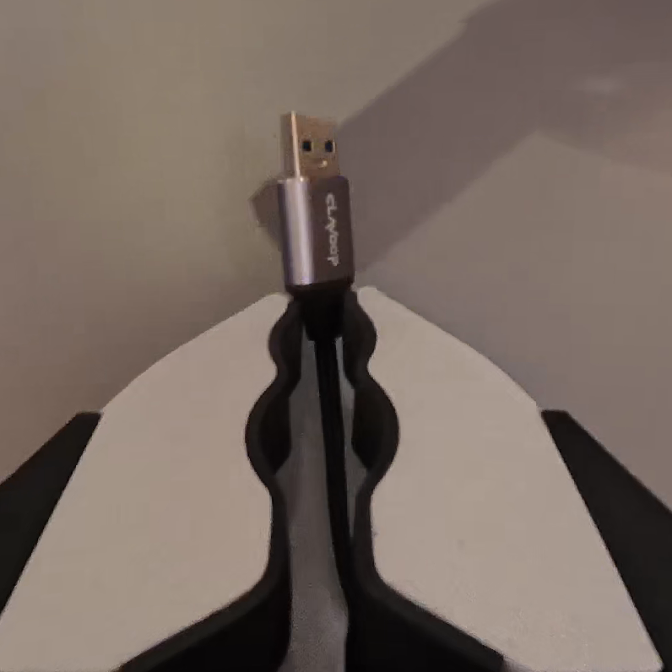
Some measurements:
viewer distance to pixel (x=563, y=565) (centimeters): 7
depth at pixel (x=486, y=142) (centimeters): 21
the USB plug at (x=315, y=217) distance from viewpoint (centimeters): 13
